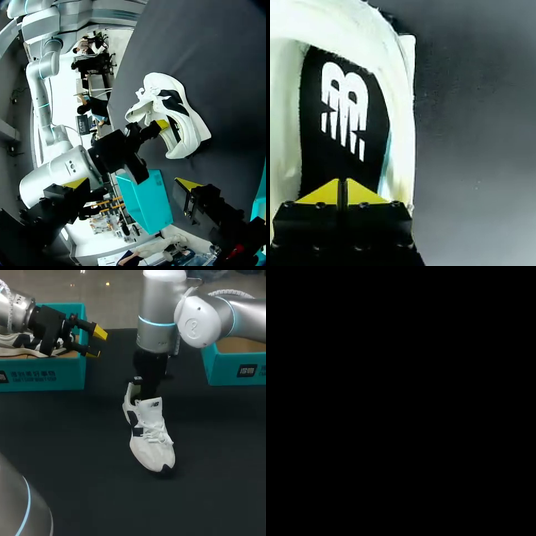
Guess how far the black insole at (343,113) is from the lens. (in centimeters) No need to be exact. Leave out the unit.
13
Guess how far the spot at pixel (318,207) is from the lens. (in centimeters) No need to be exact. Leave out the unit.
7
Guess how far the spot at pixel (326,220) is from the lens. (in centimeters) No need to be exact. Leave out the unit.
7
Guess how far the spot at pixel (480,171) is from the lens. (in centimeters) No need to be exact. Leave out the unit.
20
